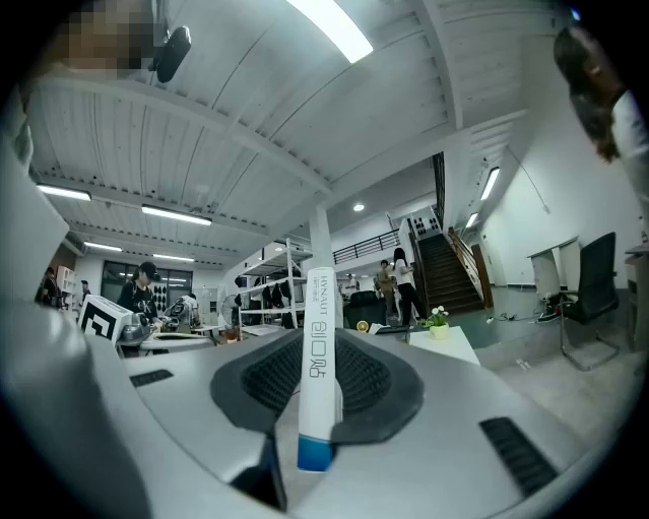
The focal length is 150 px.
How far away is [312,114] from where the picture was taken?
127.8 centimetres

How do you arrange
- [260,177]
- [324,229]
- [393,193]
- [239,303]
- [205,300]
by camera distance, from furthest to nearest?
[393,193] → [205,300] → [239,303] → [324,229] → [260,177]

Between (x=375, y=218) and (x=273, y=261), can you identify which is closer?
(x=273, y=261)

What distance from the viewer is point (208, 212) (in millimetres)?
2563

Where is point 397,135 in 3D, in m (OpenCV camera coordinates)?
(0.977, -1.636, 1.588)

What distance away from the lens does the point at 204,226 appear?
3.01 metres

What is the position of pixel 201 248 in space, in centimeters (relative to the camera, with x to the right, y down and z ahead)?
(-381.8, -33.3, 400.4)

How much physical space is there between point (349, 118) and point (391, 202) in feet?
22.12

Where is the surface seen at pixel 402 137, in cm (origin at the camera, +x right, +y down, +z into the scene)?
(106.5, -164.0, 161.3)

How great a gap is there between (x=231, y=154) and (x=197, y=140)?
18.33 inches

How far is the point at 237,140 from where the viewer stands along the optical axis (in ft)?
4.07

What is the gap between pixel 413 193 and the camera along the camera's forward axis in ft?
21.30

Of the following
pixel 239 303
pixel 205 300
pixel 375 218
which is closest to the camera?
pixel 239 303

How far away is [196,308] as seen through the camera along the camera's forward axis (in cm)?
229.6

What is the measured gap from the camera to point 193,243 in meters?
3.62

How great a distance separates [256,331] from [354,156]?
337.1cm

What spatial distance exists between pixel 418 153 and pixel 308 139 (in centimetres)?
145.3

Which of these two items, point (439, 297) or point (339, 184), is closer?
point (339, 184)

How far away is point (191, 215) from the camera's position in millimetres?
2006

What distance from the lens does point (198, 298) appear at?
15.443 ft

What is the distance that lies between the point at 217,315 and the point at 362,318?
576.3cm

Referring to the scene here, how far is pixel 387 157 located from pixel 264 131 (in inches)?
64.47

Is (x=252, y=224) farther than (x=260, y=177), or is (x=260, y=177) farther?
(x=252, y=224)
